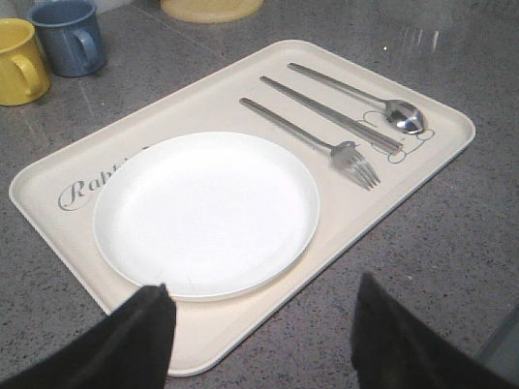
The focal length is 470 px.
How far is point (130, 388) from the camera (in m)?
0.092
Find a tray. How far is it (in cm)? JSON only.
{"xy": [55, 191], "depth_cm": 43.0}
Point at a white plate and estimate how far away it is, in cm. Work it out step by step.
Location: (208, 213)
Edges: (94, 216), (318, 216)
Size in the image = 318 - 94 = 224 px
Actual size: about 18.1 cm
Distance = focal length * actual size / size in the image = 470 * 18.1 / 224 = 38.0 cm
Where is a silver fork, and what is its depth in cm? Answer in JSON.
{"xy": [348, 160], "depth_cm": 43.5}
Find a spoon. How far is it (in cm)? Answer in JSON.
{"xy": [402, 113], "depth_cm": 48.3}
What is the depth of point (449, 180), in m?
0.431
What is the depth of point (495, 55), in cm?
57.3
